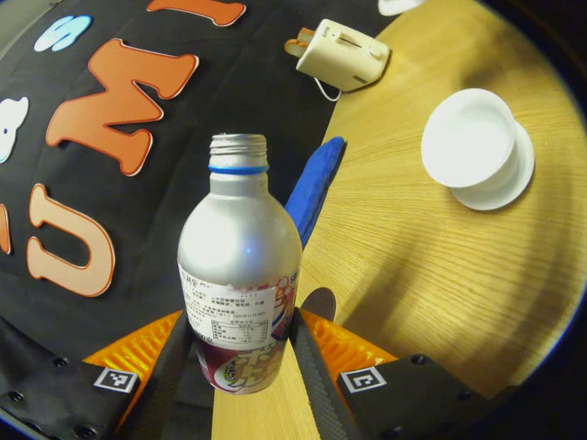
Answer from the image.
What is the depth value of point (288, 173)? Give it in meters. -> about 0.542 meters
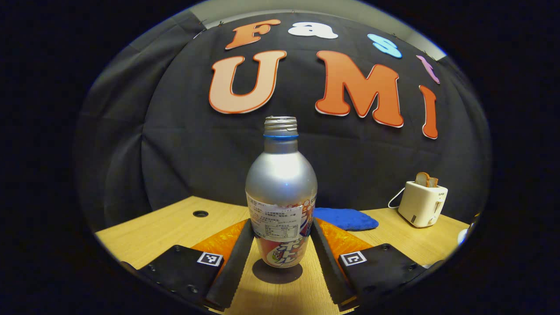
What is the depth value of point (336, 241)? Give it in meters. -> about 0.084 meters
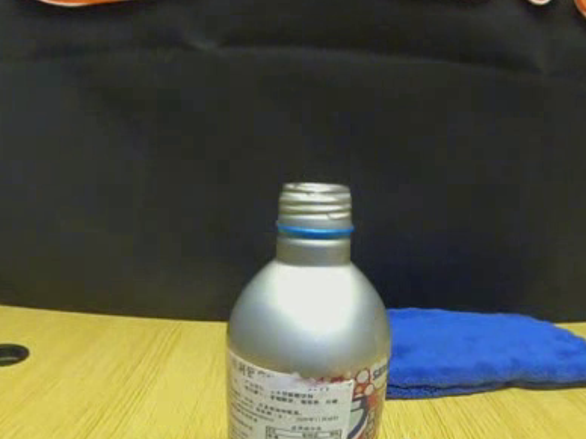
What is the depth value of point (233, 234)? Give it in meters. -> about 0.447 meters
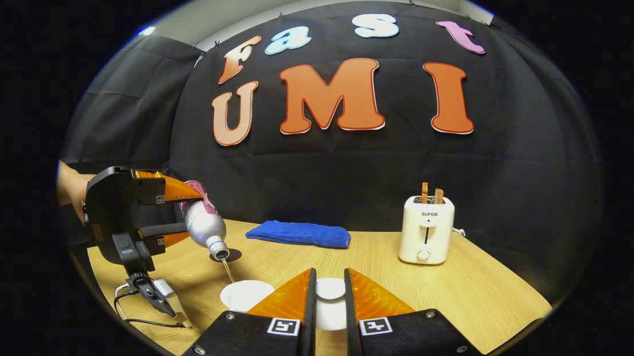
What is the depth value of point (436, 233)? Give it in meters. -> about 0.303 meters
